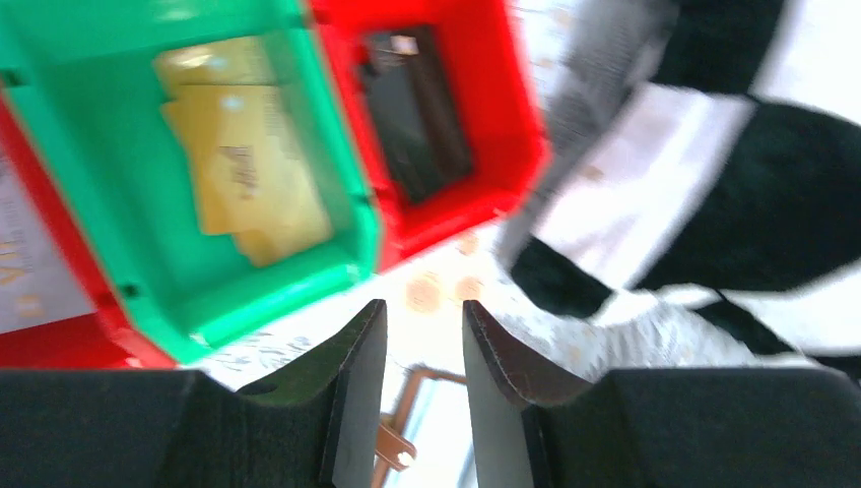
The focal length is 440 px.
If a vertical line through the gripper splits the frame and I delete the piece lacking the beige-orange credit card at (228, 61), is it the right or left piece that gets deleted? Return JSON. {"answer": "right"}
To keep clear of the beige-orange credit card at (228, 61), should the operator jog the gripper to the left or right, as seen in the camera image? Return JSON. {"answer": "right"}
